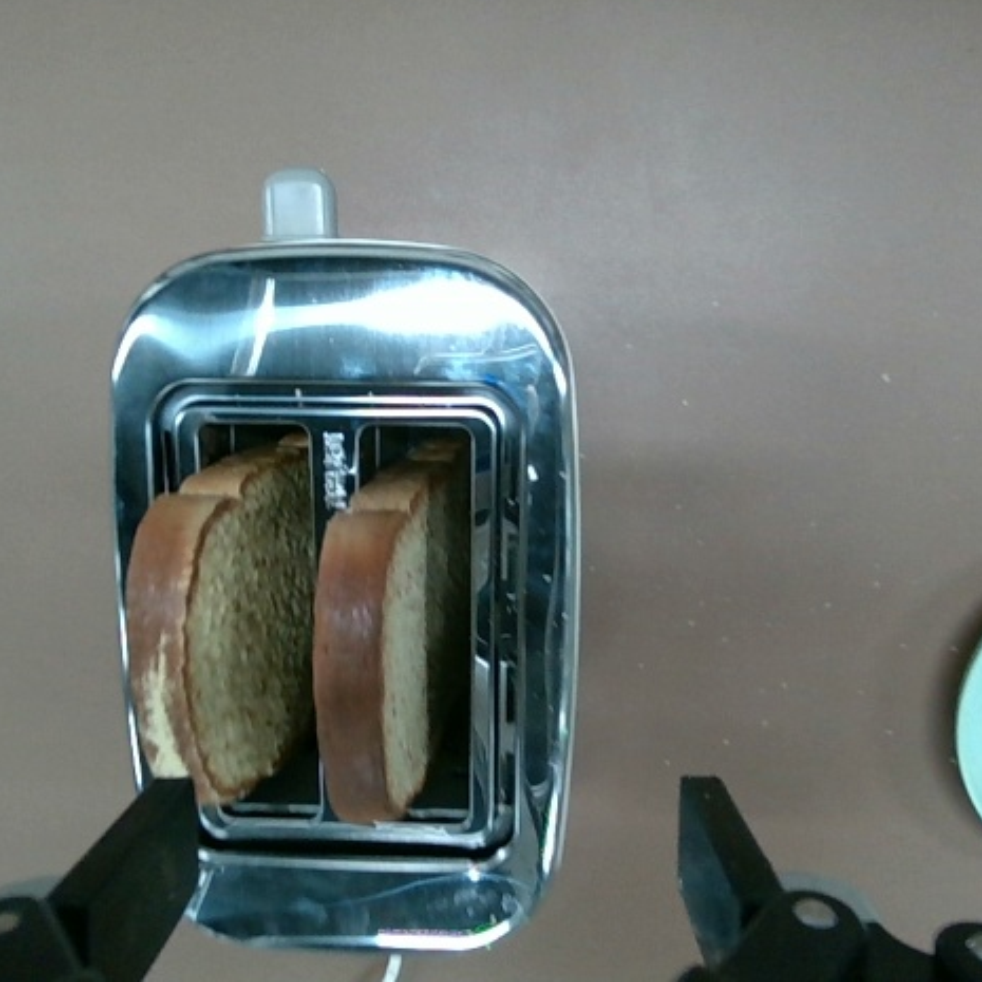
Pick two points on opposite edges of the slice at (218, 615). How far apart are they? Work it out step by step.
Physical size ≈ 10.4 cm
Endpoints: (216, 803), (221, 463)
Apparent size = √((221 − 216)² + (803 − 463)²) = 340 px
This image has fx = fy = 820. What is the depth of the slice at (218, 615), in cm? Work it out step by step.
Distance = focal length × physical size ÷ apparent size = 820 × 10.4 ÷ 340 = 25.1 cm
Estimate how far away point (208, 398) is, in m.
0.26
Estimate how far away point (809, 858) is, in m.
0.47
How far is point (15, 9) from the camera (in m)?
0.41
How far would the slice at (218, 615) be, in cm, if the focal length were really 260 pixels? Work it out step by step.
Distance = focal length × physical size ÷ apparent size = 260 × 10.4 ÷ 340 = 8.0 cm
